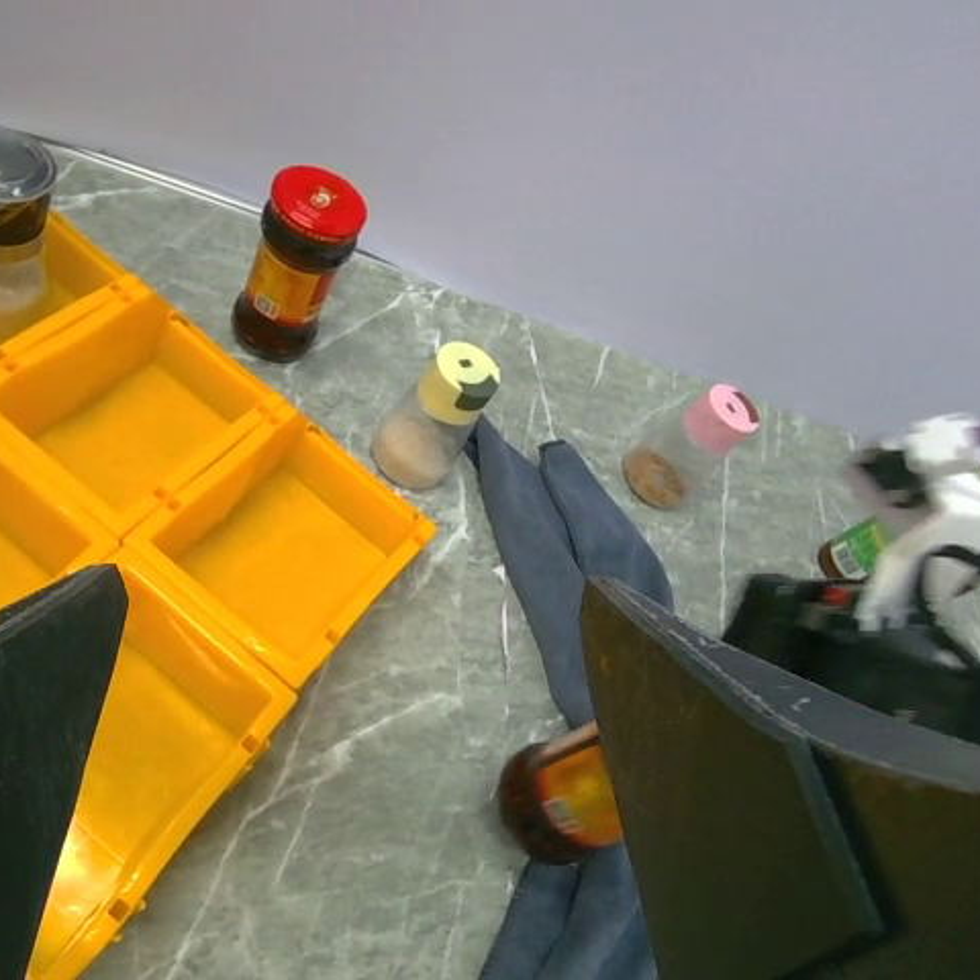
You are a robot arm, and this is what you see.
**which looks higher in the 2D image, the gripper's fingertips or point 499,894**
The gripper's fingertips

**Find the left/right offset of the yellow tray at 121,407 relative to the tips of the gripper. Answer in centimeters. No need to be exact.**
18 left

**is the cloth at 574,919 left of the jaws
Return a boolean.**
False

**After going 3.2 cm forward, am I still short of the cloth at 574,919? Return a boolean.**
False

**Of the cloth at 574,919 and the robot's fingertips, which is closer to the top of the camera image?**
The robot's fingertips

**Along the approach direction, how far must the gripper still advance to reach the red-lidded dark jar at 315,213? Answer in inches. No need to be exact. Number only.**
15

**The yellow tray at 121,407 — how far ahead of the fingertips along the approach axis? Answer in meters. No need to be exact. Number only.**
0.31

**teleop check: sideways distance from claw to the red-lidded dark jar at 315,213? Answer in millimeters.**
43 left

